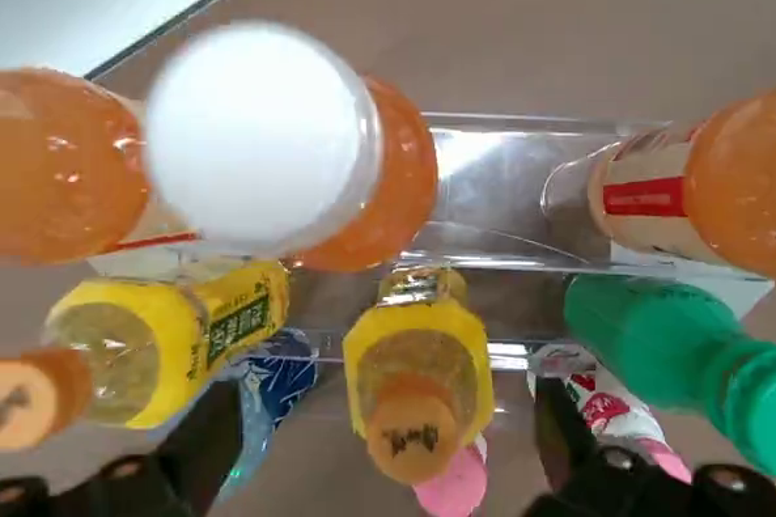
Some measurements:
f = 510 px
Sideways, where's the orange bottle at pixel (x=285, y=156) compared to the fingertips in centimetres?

1.3 to the left

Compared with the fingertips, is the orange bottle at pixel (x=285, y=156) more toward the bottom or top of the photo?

top

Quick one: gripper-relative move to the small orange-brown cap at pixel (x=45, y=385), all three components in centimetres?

10.9 to the left, 0.2 down, 0.2 forward

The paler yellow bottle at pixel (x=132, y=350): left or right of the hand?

left

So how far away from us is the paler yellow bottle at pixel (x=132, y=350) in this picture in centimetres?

18.8

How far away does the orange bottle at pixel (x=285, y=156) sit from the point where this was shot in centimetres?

8.2

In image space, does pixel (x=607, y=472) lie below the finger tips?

yes

